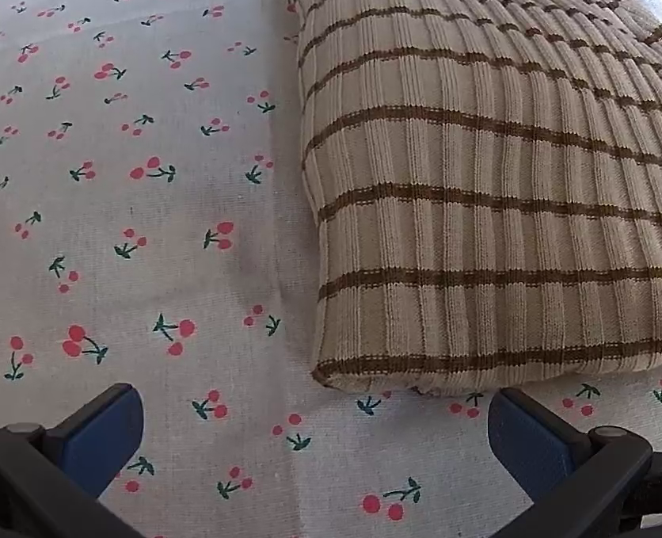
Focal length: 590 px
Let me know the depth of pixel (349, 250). 17.7 centimetres
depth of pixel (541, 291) 18.0 centimetres
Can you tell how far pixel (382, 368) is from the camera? 16.4 centimetres
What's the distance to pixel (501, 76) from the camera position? 19.6 centimetres
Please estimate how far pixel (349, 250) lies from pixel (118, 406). 8.4 centimetres
